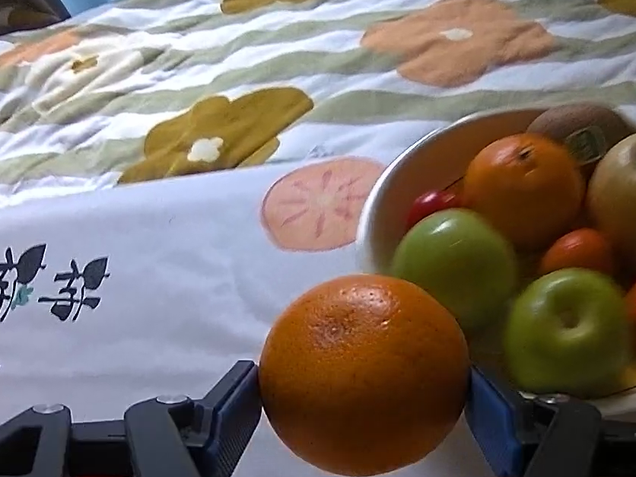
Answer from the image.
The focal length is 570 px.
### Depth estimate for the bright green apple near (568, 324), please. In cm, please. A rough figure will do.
About 20 cm.

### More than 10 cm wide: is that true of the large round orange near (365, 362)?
No

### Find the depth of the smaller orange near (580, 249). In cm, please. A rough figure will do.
Close to 24 cm.

